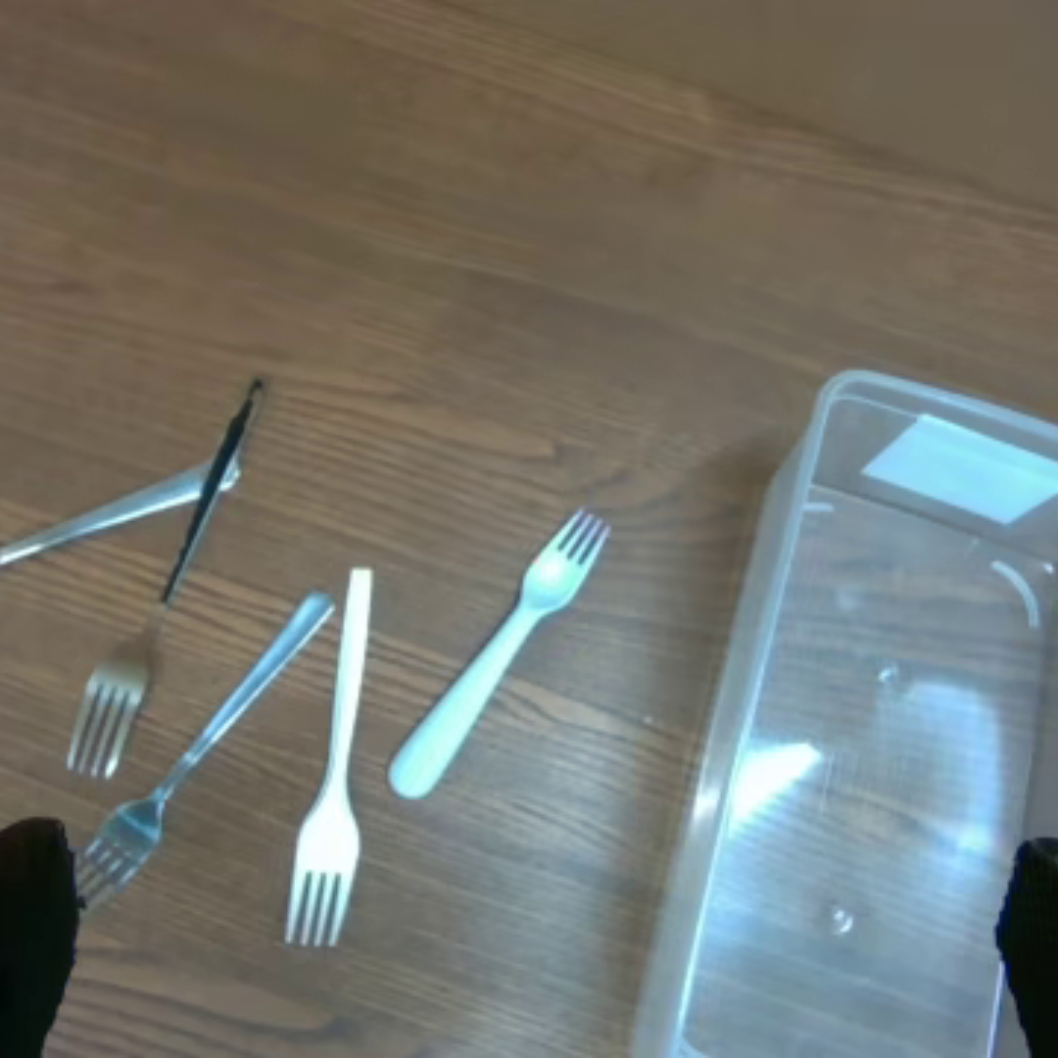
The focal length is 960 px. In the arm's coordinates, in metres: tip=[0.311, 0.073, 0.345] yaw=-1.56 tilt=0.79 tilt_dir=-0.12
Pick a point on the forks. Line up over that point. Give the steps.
Forks: pixel (480, 662)
Spot straight below the gripper: (438, 854)
Error right in the picture ≈ 0.016 m
Error up in the picture ≈ 0.086 m
Picture right, in the arm's axes = (cos(yaw), sin(yaw)) = (cos(-1.56), sin(-1.56)) = (0.011, -1.000)
Picture up, in the arm's axes = (-sin(yaw), cos(yaw)) = (1.000, 0.011)
Move = error right × picture right + error up × picture up = 0.016 × (0.011, -1.000) + 0.086 × (1.000, 0.011) = (0.086, -0.015) m
Target = tip + move = (0.311, 0.073) + (0.086, -0.015) = (0.397, 0.058) m
Distance to move = √(0.086² + (-0.015)²) = 0.087 m
Already lined up (within 0.02 m)? 0.087 ≥ 0.02, so no
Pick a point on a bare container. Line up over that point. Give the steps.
Bare container: pixel (927, 794)
Spot straight below the gripper: (438, 854)
Error right in the picture ≈ 0.234 m
Error up in the picture ≈ 0.028 m
Picture right, in the arm's axes = (cos(yaw), sin(yaw)) = (cos(-1.56), sin(-1.56)) = (0.011, -1.000)
Picture up, in the arm's axes = (-sin(yaw), cos(yaw)) = (1.000, 0.011)
Move = error right × picture right + error up × picture up = 0.234 × (0.011, -1.000) + 0.028 × (1.000, 0.011) = (0.031, -0.234) m
Target = tip + move = (0.311, 0.073) + (0.031, -0.234) = (0.342, -0.161) m
Distance to move = √(0.031² + (-0.234)²) = 0.236 m
Already lined up (within 0.02 m)? 0.236 ≥ 0.02, so no
